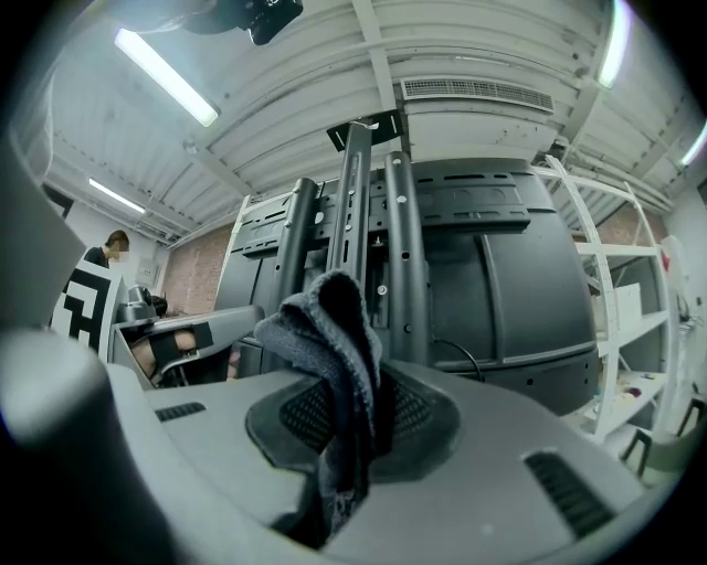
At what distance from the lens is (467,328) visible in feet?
0.844

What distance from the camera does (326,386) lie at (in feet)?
0.253

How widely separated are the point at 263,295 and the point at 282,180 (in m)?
2.172

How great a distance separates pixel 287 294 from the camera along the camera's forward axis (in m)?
0.264

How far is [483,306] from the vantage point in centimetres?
25.9

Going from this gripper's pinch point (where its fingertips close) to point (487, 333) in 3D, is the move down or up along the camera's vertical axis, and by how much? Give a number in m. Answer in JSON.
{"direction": "down", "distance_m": 0.045}

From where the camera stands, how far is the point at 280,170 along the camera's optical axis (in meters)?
1.802

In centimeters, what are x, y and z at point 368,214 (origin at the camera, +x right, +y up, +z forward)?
(2.1, 12.1, 30.4)

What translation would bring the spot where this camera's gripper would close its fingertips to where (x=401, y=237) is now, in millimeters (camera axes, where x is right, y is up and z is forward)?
(68, 108, 114)

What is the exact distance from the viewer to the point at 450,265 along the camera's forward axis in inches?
11.95

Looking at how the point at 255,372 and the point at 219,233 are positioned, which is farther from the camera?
the point at 219,233

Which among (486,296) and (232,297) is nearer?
(486,296)

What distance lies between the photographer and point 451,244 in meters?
0.316

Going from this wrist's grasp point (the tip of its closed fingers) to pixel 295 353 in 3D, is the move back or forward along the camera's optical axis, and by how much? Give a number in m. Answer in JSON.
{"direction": "back", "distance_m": 0.025}

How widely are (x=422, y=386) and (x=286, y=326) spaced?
0.238 feet

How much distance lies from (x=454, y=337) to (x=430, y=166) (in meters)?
0.492

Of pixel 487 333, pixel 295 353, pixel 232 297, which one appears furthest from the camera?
pixel 232 297

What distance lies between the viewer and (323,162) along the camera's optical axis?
1.705 metres

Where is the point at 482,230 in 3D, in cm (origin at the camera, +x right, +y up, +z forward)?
(21.1, 8.1, 23.7)

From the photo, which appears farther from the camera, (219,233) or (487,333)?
(219,233)

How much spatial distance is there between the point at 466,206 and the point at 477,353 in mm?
253

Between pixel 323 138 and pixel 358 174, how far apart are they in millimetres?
1646

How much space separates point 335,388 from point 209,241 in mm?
3622

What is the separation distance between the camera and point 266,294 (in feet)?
1.458

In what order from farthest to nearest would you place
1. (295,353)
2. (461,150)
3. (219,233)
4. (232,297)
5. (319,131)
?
(219,233), (319,131), (461,150), (232,297), (295,353)

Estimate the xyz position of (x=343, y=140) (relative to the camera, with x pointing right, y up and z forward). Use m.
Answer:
(-0.052, 0.510, 0.513)

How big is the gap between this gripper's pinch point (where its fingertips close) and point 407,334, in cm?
10.0
